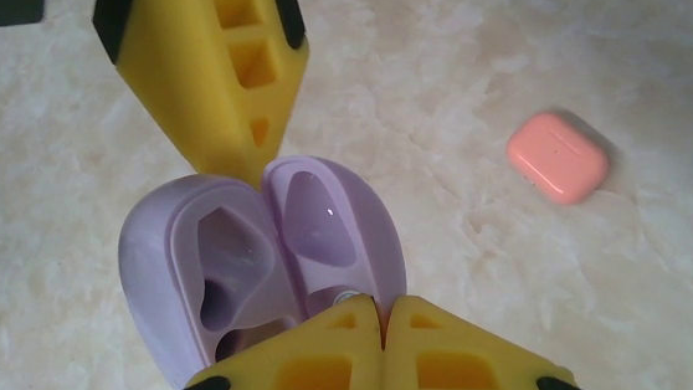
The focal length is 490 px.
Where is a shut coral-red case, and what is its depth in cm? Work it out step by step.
Location: (557, 157)
Opposite edges: (521, 124), (594, 189)
Span in pixels = sqrt((594 - 521)**2 + (189 - 124)**2) = 98 px
Real span ~ 6.0 cm
Depth = focal length * real span / span in pixels = 490 * 6.0 / 98 = 30.0 cm
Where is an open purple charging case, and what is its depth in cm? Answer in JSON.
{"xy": [252, 265], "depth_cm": 8.9}
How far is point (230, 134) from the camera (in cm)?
10.1
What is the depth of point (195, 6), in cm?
9.5
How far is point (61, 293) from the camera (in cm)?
38.8
